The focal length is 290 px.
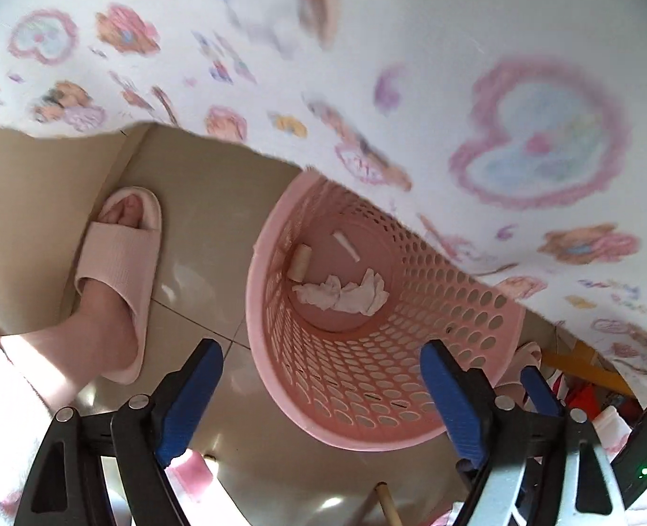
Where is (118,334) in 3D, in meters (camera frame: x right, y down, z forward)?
(-0.244, 0.085, 0.277)

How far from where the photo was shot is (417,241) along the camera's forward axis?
0.349 metres

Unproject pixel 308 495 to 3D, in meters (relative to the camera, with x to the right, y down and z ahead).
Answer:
(-0.026, 0.434, 0.415)

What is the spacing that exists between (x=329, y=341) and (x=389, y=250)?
15.0cm

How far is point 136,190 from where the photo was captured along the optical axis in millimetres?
316

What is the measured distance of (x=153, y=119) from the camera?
12.4cm

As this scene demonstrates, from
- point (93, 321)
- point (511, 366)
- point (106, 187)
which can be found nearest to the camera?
point (93, 321)

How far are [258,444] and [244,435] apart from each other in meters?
0.029

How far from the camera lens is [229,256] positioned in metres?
0.367

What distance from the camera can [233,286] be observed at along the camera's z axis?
0.372 metres

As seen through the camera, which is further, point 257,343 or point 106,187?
point 106,187

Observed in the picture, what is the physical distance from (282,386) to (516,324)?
20.9cm

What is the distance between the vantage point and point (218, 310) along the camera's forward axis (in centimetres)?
37.0

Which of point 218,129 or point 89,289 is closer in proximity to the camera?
point 218,129

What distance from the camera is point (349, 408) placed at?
0.757 ft

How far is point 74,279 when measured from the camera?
28.0 cm

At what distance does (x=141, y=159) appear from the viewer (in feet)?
1.077

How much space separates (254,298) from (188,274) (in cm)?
23.6

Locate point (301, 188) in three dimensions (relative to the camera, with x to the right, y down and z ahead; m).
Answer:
(-0.013, -0.045, 0.170)

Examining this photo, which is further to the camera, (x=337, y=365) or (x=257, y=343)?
(x=337, y=365)

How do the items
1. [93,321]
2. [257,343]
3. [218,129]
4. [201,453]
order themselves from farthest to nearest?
[201,453], [93,321], [257,343], [218,129]

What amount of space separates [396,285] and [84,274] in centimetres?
41.2

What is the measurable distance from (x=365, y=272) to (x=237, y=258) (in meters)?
0.175
